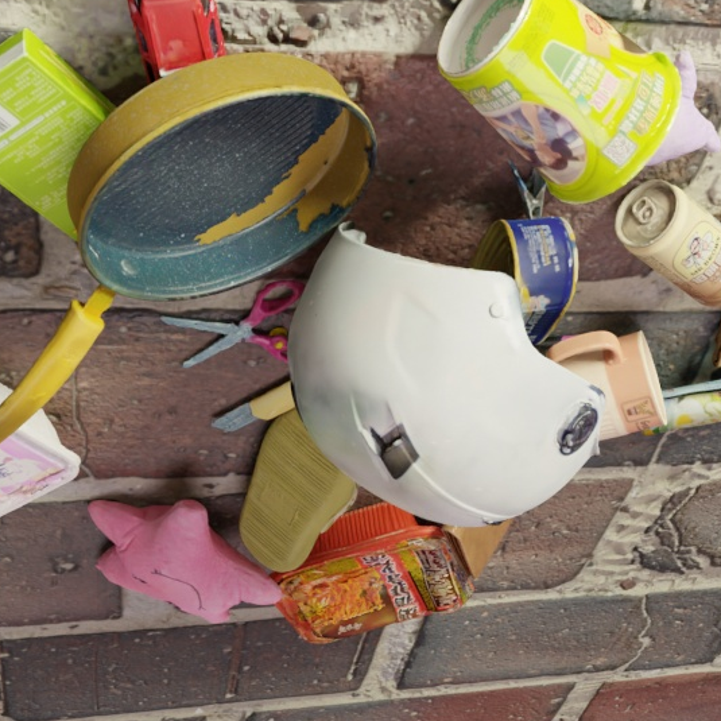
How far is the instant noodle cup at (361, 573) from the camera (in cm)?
123.4
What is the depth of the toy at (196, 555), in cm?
115.4
